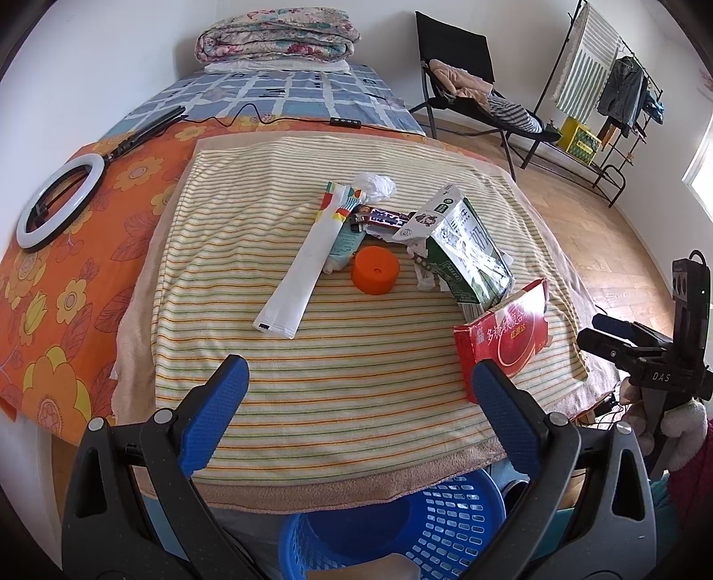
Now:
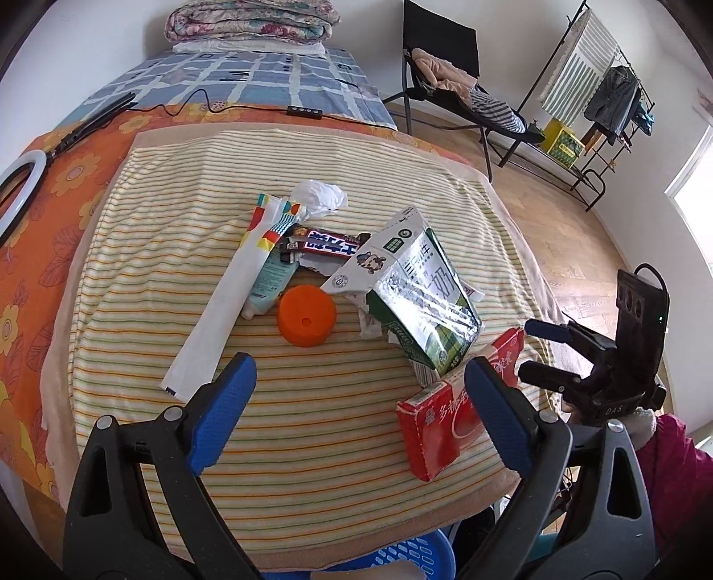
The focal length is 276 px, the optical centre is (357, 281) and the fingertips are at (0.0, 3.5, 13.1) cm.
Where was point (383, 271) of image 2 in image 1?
[436, 224]
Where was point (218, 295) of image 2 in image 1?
[304, 252]
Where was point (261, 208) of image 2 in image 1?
[329, 193]
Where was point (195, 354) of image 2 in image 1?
[288, 297]
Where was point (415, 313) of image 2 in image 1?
[461, 257]
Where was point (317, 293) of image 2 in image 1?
[383, 252]
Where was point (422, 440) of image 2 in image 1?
[476, 356]
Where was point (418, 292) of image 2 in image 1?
[462, 243]
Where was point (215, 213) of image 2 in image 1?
[289, 198]
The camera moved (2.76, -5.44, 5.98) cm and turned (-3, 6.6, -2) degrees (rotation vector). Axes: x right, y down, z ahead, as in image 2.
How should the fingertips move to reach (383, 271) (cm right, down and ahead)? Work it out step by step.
Same point in image 1: (436, 224)
Lens distortion: small
With the camera's turn undone = (436, 224) rotated by (3, -6.6, 2) degrees = (405, 213)
Disparity in y = 213 - 271 = -58 px
Pixels from centre = 213 - 281 = -68 px
Depth = (focal length · move down - pixels from centre · move ahead) / disparity = (276 · (-5.44) - (-68) · 5.98) / (-58) = (-1501.44 - (-406.64)) / (-58) = -1094.8 / (-58) = 18.9 cm
Right of the camera = (x - centre x) · depth / focal length = (383 - 357) · 18.9 / 276 = 1.8 cm
Down from the camera = (y - centre y) · depth / focal length = (271 - 281) · 18.9 / 276 = -0.7 cm
Offset = (right, down, depth) - fingertips = (1.8, -0.7, 18.9) - (0.0, 3.5, 13.1) = (1.8, -4.2, 5.8) cm
Between the fingers? no
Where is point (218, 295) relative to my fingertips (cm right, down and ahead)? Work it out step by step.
Same point in image 1: (304, 252)
Lens distortion: small
With the camera's turn undone = (304, 252) rotated by (3, -6.6, 2) degrees = (271, 234)
Disparity in y = 234 - 295 = -61 px
Pixels from centre = 234 - 281 = -47 px
Depth = (focal length · move down - pixels from centre · move ahead) / disparity = (276 · (-5.44) - (-47) · 5.98) / (-61) = (-1501.44 - (-281.06)) / (-61) = -1220.38 / (-61) = 20.0 cm
Right of the camera ≈ -11.1 cm
Down from the camera ≈ 1.1 cm
Offset = (right, down, depth) - fingertips = (-11.1, 1.1, 20.0) - (0.0, 3.5, 13.1) = (-11.1, -2.4, 6.9) cm
Between the fingers? no
